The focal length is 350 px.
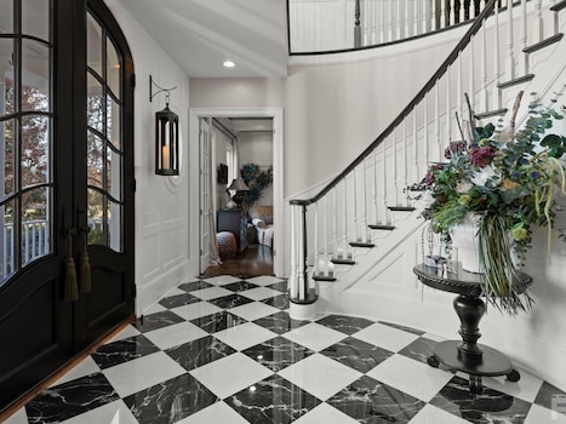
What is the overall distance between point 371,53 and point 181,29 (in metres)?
2.41

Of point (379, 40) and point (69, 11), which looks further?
point (379, 40)

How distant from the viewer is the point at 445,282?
1988mm

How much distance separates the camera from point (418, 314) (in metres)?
2.88

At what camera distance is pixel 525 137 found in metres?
1.85

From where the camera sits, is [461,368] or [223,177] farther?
[223,177]

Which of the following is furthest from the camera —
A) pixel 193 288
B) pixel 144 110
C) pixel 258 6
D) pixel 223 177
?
pixel 223 177

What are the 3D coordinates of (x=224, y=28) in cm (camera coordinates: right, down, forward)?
(-53, -168, 314)

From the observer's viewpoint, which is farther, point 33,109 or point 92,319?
point 92,319

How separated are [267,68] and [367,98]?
1342 mm

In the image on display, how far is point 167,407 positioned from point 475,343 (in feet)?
5.92

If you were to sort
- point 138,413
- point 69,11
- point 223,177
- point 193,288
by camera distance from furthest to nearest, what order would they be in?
point 223,177
point 193,288
point 69,11
point 138,413

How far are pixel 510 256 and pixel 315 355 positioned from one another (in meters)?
1.38

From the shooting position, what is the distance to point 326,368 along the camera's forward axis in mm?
2279

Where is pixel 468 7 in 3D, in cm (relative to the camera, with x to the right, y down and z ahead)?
(232, -256, 425)

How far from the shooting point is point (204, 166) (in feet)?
16.3

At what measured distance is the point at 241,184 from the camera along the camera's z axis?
7.52 m

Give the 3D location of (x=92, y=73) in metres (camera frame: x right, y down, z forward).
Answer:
(-1.41, -1.03, 2.58)

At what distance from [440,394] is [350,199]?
7.85 feet

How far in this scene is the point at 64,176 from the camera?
2262 mm

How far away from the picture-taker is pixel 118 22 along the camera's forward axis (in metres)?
2.86

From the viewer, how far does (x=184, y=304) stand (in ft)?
11.8

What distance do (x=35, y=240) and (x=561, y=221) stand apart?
9.93 ft
